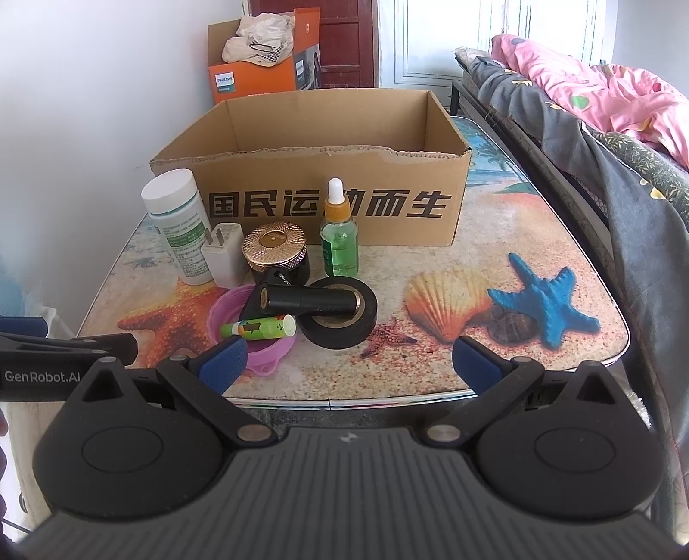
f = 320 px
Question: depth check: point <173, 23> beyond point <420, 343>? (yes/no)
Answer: yes

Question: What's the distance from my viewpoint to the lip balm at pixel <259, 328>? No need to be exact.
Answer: 0.22 metres

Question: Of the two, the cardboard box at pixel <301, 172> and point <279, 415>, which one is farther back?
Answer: the cardboard box at pixel <301, 172>

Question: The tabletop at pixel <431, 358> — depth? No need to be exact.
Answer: 0.24 metres

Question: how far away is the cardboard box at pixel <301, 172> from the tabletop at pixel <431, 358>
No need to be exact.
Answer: 0.19 metres

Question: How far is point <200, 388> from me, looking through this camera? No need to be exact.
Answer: 0.07 metres

